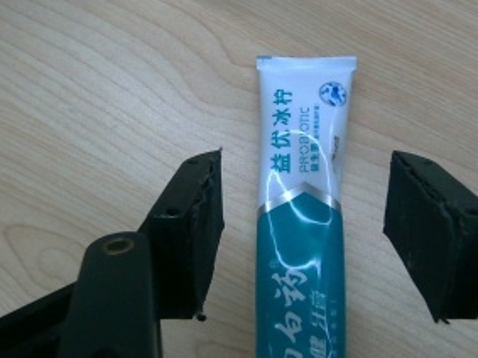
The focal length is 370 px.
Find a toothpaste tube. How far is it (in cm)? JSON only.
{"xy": [306, 83], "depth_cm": 16.1}
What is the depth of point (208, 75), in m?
0.180
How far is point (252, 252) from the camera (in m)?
0.157
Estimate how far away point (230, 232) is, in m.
0.159
